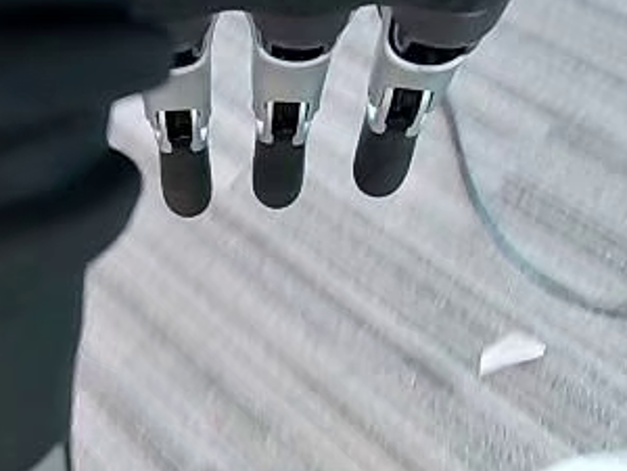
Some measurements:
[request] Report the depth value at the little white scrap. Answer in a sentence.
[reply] The little white scrap appears at a camera distance of 53.8 cm.
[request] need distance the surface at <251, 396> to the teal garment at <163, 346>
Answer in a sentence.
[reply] There isn't a teal garment in this view.
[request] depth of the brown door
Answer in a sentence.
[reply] I don't see the brown door anywhere in the frame.
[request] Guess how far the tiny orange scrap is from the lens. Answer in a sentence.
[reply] I can't tell, because I don't see any tiny orange scrap.
